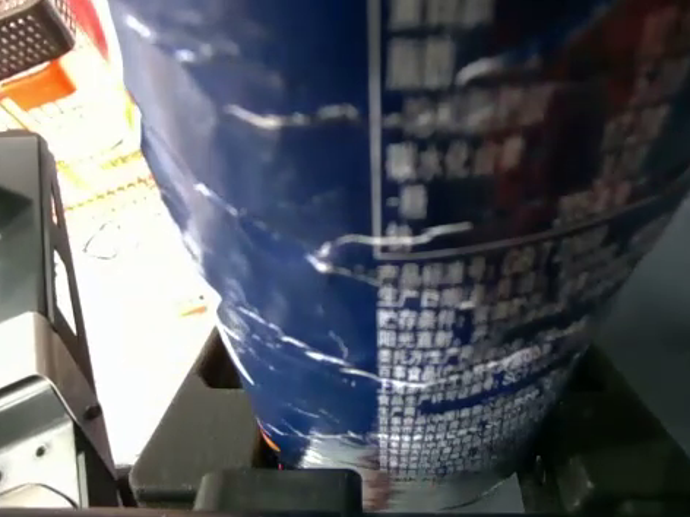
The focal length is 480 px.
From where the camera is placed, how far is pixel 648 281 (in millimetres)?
194

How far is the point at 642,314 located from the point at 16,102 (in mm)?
720

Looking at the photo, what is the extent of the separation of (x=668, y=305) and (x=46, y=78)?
68.8 cm

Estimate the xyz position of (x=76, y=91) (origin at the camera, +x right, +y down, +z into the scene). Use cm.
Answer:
(-35.2, -22.0, 63.3)

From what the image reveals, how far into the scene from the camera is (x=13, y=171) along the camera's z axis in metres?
0.407

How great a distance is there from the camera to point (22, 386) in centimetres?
32.2

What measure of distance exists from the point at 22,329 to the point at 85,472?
0.358 ft

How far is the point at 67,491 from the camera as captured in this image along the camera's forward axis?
0.984 feet

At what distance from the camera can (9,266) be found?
36.6cm

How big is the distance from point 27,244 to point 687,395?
427 mm

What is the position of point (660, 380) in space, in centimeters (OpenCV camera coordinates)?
(11.9, 4.6, 17.7)

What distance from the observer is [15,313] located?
34.5 cm

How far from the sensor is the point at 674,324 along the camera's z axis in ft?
0.605

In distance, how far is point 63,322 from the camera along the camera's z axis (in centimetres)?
35.7

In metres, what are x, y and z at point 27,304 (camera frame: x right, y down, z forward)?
(-0.229, 0.033, 0.348)

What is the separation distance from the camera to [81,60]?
60.8 cm
